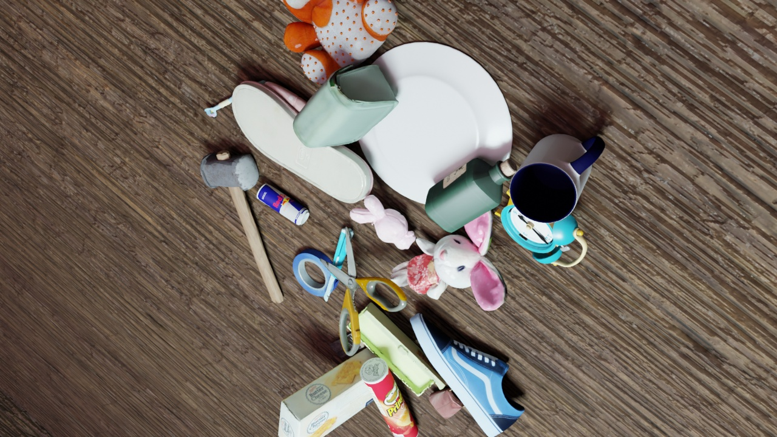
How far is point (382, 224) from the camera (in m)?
0.85
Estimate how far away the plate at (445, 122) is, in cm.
78.5
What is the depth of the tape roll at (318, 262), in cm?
103.6
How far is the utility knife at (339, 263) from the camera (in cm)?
98.4
